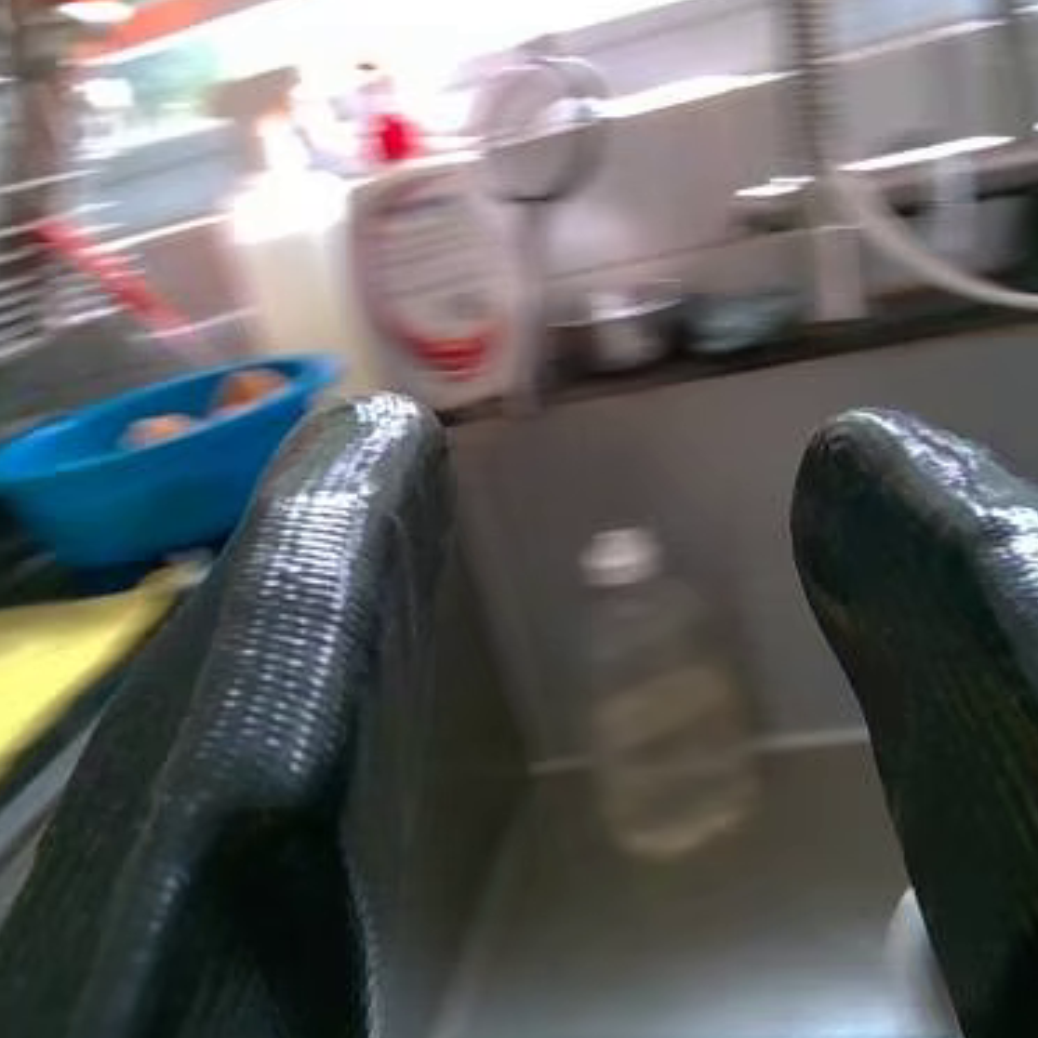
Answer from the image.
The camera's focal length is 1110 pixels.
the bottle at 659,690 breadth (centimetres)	8
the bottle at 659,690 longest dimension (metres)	0.16
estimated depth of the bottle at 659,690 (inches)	21
